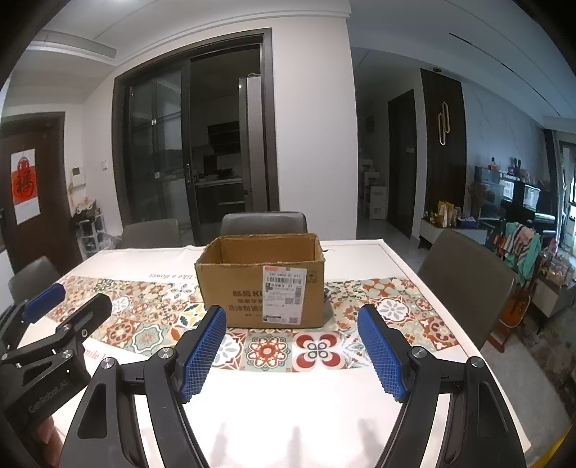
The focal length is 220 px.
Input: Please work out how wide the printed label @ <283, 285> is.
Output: 7.2 cm
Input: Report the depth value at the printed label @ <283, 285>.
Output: 37.9 cm
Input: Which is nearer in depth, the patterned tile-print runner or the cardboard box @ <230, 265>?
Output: the cardboard box
